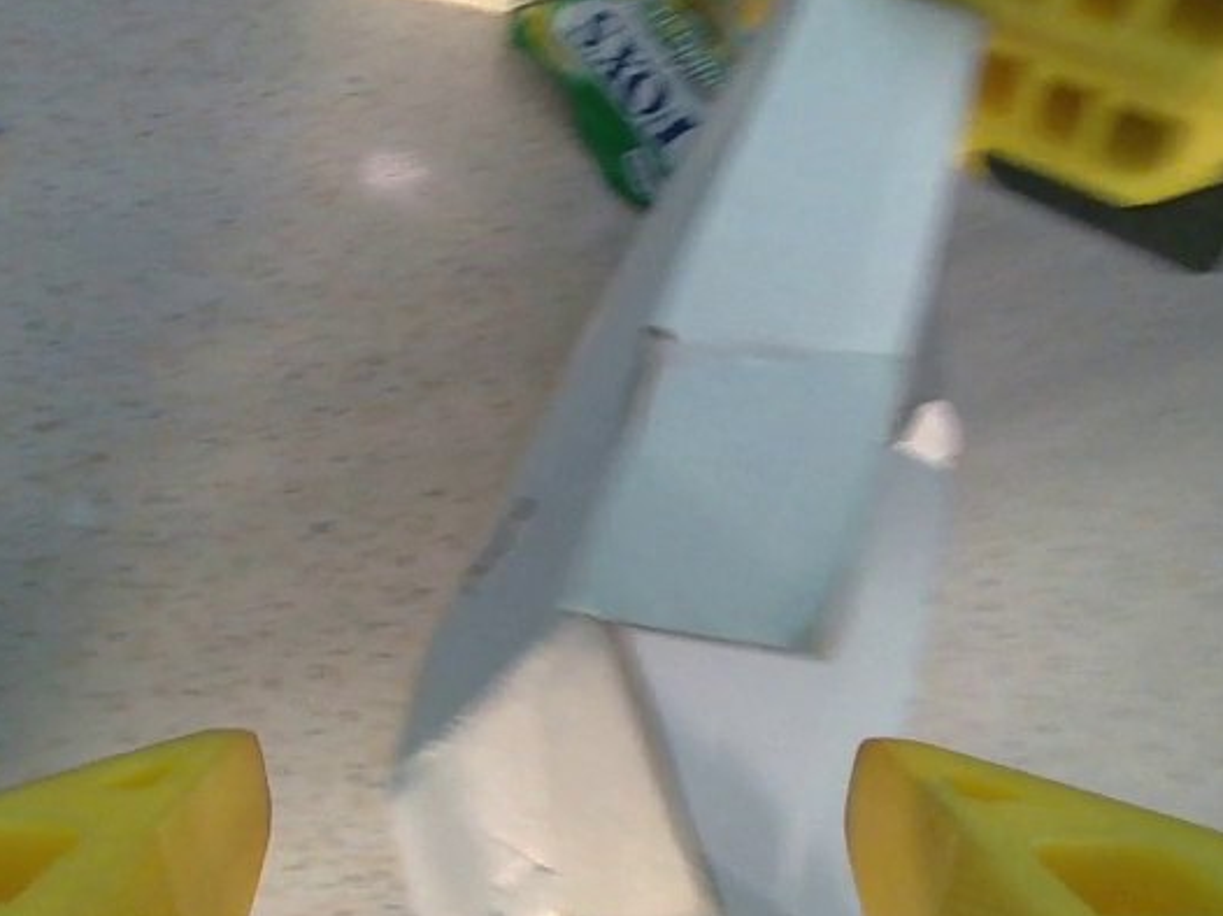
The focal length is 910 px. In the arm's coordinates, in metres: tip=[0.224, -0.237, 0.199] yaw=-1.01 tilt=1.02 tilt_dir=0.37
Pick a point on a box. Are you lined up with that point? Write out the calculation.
Box: pixel (754, 433)
Spot straight below the gripper: (359, 893)
Offset right in the image ≈ 0.012 m
Offset up in the image ≈ 0.030 m
Image right, in the arm's axes = (cos(yaw), sin(yaw)) = (cos(-1.01), sin(-1.01)) = (0.532, -0.847)
Image up, in the arm's axes = (-sin(yaw), cos(yaw)) = (0.847, 0.532)
Move = offset right * image right + offset up * image up = 0.012 * (0.532, -0.847) + 0.030 * (0.847, 0.532) = (0.032, 0.006) m
Goal = tip + move = (0.224, -0.237) + (0.032, 0.006) = (0.256, -0.231) m
Length of the move = sqrt(0.032^2 + 0.006^2) = 0.033 m
Lined up (within 0.02 m)? 0.033 >= 0.02, so no
